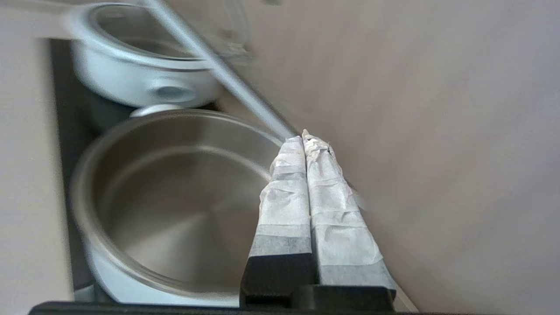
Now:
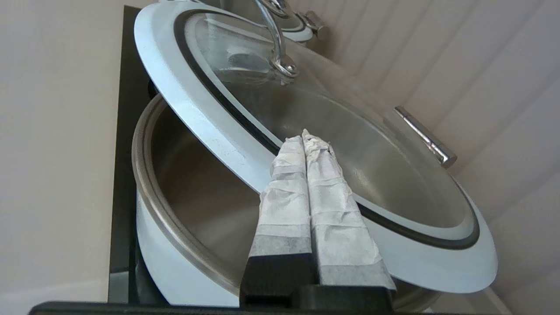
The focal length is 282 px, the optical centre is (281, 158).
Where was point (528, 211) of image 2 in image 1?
[378, 196]
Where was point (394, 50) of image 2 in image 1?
[290, 75]
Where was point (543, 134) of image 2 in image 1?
[379, 143]
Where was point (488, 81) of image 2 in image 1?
[348, 104]
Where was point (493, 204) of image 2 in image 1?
[361, 192]
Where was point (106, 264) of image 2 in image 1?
[68, 287]
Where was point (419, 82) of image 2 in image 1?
[309, 101]
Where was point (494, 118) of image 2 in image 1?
[354, 131]
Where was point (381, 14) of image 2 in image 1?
[277, 44]
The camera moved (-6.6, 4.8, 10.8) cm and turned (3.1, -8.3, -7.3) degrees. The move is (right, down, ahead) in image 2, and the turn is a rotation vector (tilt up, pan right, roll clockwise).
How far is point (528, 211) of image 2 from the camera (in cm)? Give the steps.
In image 1: (378, 196)
Lens distortion: small
With the camera's turn undone = (378, 196) rotated by (-3.1, 8.3, 7.3) degrees = (420, 230)
Disparity in x = 420 − 528 = -108 px
Pixels from centre = 420 − 281 = 139 px
Depth = (focal length × move right − pixels from centre × move ahead) / disparity = (282 × (-6.6) − 139 × 10.8) / (-108) = (-1861.2 − 1501.2) / (-108) = -3362.4 / (-108) = 31.1 cm
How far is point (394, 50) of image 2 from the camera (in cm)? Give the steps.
In image 1: (290, 75)
Lens distortion: small
With the camera's turn undone = (290, 75) rotated by (-3.1, 8.3, 7.3) degrees = (340, 94)
Disparity in x = 340 − 394 = -54 px
Pixels from centre = 340 − 281 = 59 px
Depth = (focal length × move right − pixels from centre × move ahead) / disparity = (282 × (-6.6) − 59 × 10.8) / (-54) = (-1861.2 − 637.2) / (-54) = -2498.4 / (-54) = 46.3 cm
